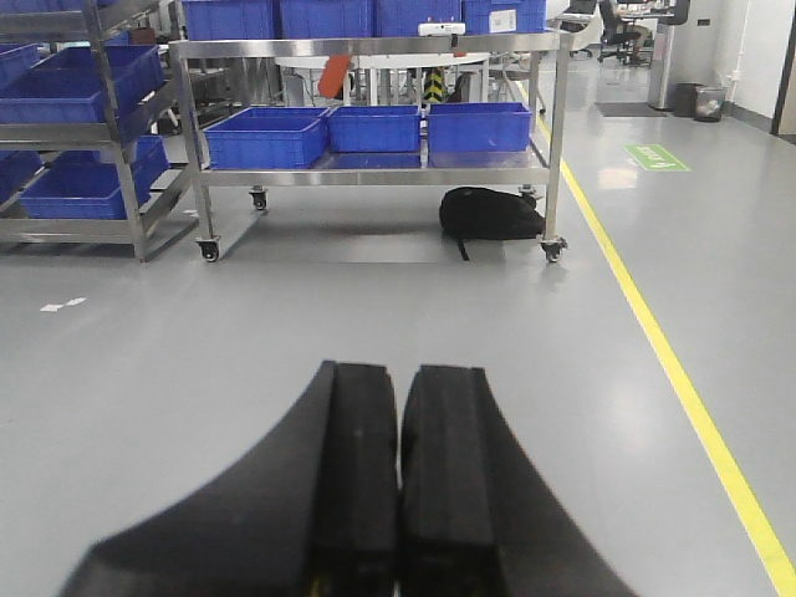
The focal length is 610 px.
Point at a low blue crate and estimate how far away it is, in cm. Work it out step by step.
Pixel: (307, 19)
Endpoints: (281, 19), (374, 19)
Size in pixels = 374 - 281 = 93 px
Actual size ≈ 31.9 cm
Distance from the camera = focal length × actual size / size in pixels = 610 × 31.9 / 93 = 209.2 cm
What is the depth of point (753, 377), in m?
1.864
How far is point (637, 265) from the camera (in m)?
2.502
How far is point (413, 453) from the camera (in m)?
0.088
